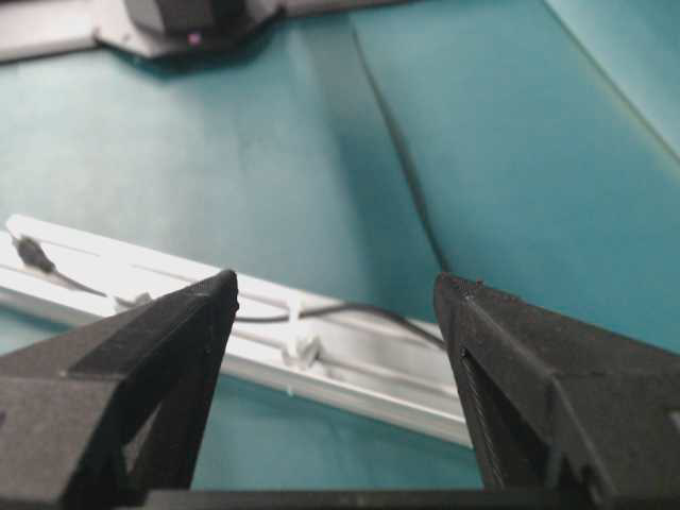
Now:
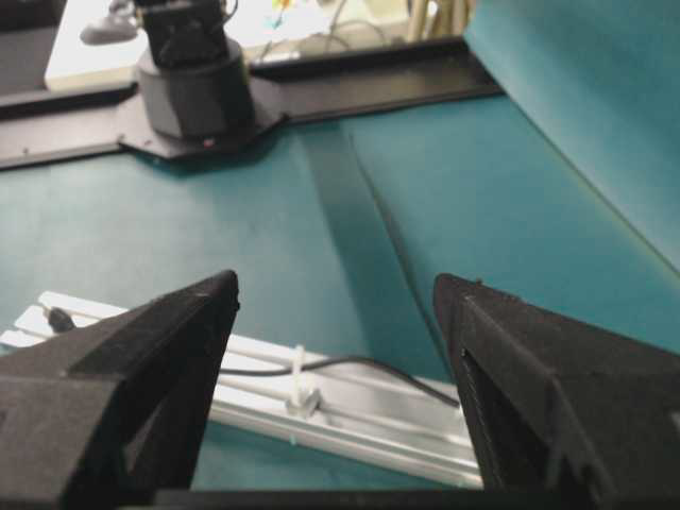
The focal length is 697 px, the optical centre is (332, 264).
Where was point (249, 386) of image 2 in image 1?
[242, 332]
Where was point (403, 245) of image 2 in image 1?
[412, 165]
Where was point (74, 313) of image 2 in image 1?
[48, 242]
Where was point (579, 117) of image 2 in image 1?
[614, 14]
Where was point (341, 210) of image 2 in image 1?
[344, 122]
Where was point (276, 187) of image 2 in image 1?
[271, 93]
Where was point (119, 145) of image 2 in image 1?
[95, 40]
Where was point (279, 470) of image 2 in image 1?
[275, 425]
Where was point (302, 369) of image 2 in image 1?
[300, 316]
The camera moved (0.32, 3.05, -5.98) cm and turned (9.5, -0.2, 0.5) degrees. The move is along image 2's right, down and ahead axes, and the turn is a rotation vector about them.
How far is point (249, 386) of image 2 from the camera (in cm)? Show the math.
Match in image 1: (242, 332)
Lens distortion: small
With the camera's turn undone = (242, 332) rotated by (-9.5, 0.2, -0.5) degrees = (243, 452)
Parallax in y = 452 - 386 = 66 px
Pixels from centre = 452 - 264 = 188 px
Depth = (focal length · move down - pixels from centre · move ahead) / parallax = (697 · 3.05 - 188 · (-5.98)) / 66 = (2125.85 - (-1124.24)) / 66 = 3250.09 / 66 = 49.2 cm
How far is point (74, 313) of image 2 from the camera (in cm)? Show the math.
Match in image 1: (48, 242)
Lens distortion: small
With the camera's turn undone = (48, 242) rotated by (-9.5, 0.2, -0.5) degrees = (49, 361)
Parallax in y = 361 - 313 = 48 px
Pixels from centre = 361 - 264 = 97 px
Depth = (focal length · move down - pixels from centre · move ahead) / parallax = (697 · 3.05 - 97 · (-5.98)) / 48 = (2125.85 - (-580.06)) / 48 = 2705.91 / 48 = 56.4 cm
